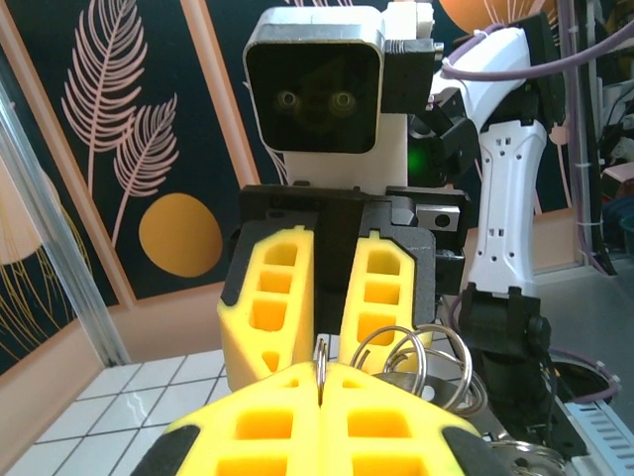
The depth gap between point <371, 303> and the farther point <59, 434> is 52.7 cm.
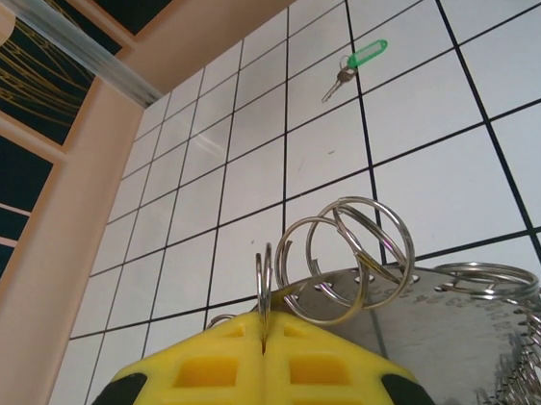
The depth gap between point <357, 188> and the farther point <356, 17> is 13.1 cm.
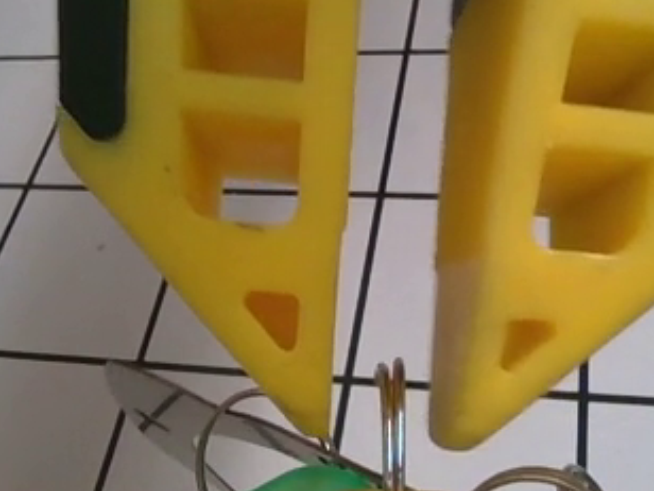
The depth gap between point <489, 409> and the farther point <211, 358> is 30.5 cm.
